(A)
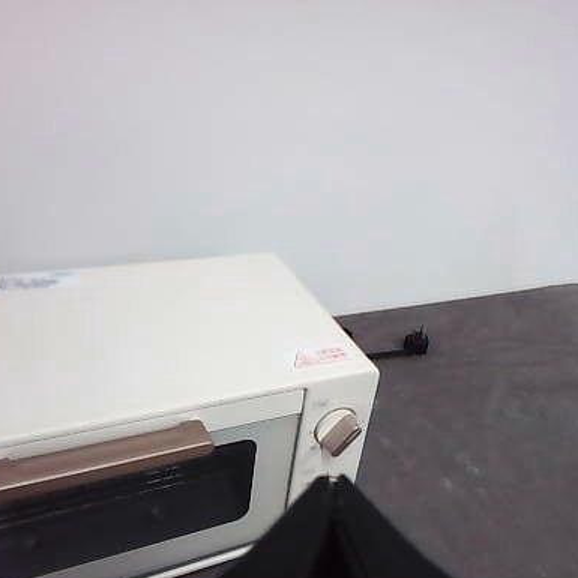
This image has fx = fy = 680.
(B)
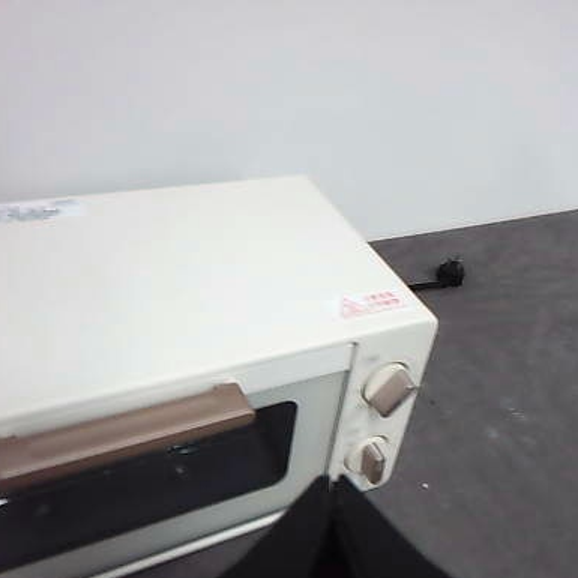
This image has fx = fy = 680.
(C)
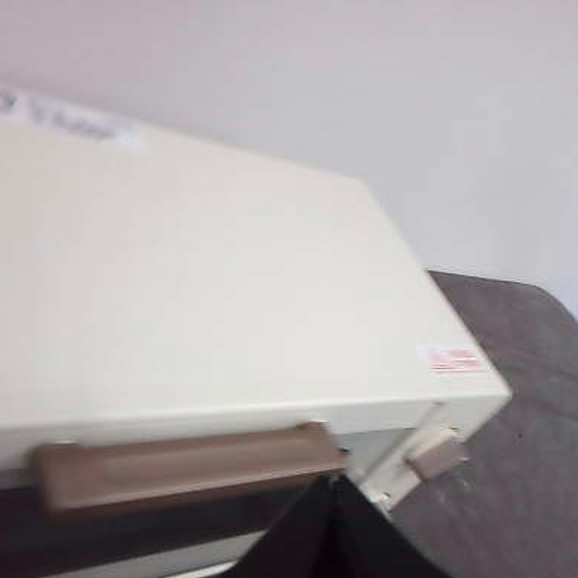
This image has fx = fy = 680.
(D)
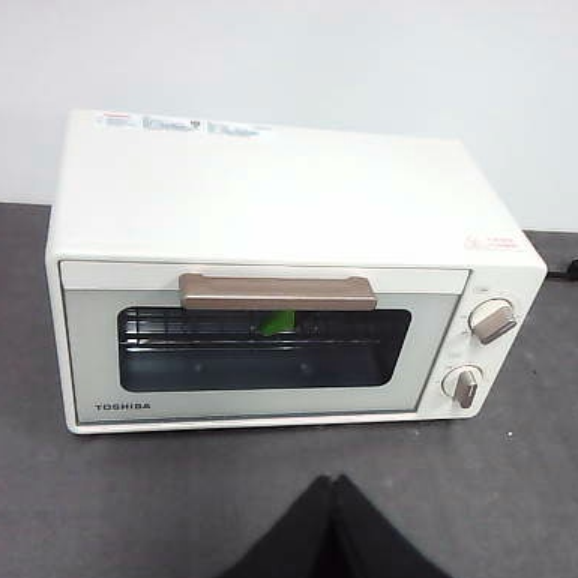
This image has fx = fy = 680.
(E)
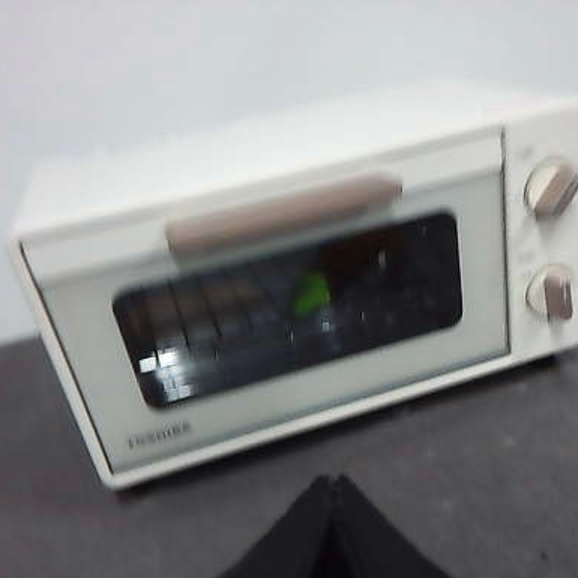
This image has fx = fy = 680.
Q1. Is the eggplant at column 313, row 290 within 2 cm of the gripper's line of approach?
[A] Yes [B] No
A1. [B] No

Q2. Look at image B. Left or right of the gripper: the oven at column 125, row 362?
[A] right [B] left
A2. [B] left

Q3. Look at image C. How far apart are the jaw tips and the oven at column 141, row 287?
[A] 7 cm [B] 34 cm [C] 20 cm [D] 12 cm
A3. [C] 20 cm

